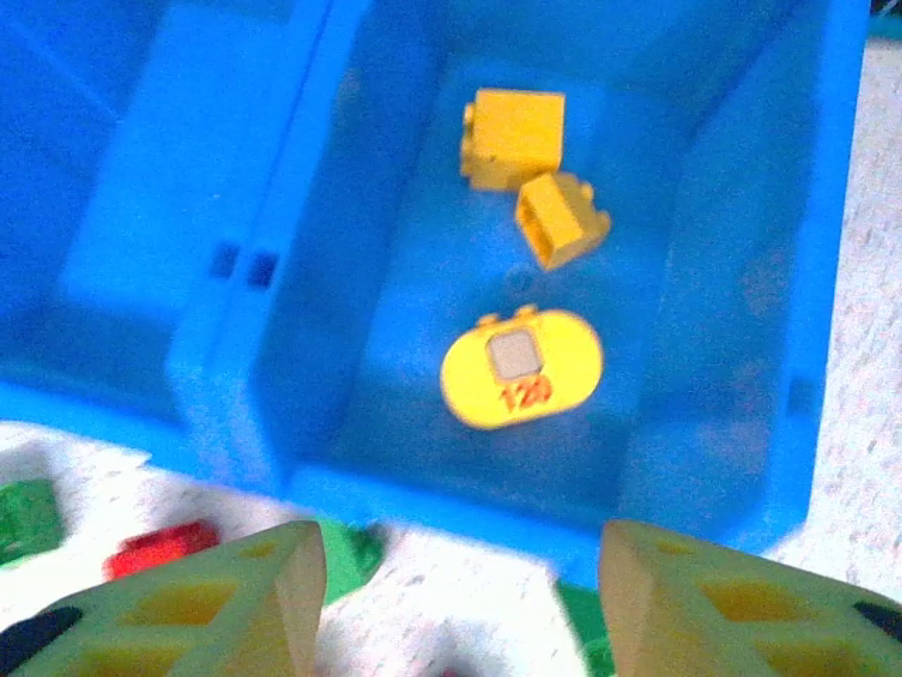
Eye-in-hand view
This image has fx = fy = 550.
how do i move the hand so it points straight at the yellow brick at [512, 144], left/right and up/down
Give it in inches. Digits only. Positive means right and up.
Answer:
[0.9, 1.7]
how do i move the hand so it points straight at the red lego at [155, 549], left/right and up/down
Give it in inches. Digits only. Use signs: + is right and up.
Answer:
[-4.6, -3.6]
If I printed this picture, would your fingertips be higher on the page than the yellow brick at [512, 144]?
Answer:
no
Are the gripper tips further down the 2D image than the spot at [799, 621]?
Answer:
no
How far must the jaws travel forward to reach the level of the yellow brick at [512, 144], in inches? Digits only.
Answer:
7.2
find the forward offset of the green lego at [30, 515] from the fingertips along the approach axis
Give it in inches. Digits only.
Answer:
4.1
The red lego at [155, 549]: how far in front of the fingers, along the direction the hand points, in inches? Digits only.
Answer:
3.4
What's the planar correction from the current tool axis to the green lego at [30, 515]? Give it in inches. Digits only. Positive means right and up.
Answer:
[-7.0, -3.7]
